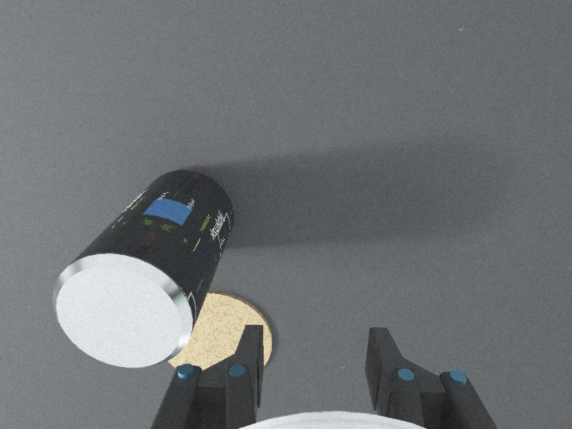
What depth does the camera see the can seen at 147,272 at? A rough figure will do. Reply in plain English. Close to 18cm.
Straight-line distance, the can seen at 147,272 to the coaster seen at 221,330? A rough figure will do. Reply in plain English. It comes to 18cm.
If I drew a straight line from the spot at pixel 173,156 to the spot at pixel 159,303, how long would it be? A rough figure will do. Reply in plain English. Somewhere around 13cm.
Determine the distance from the spot at pixel 119,30 to the spot at pixel 56,240. A rough figure will do. Reply in plain English. Approximately 17cm.
which of the spot at pixel 256,19 and the coaster seen at 221,330 does the camera see from farther away
Reply in plain English. It's the coaster seen at 221,330.
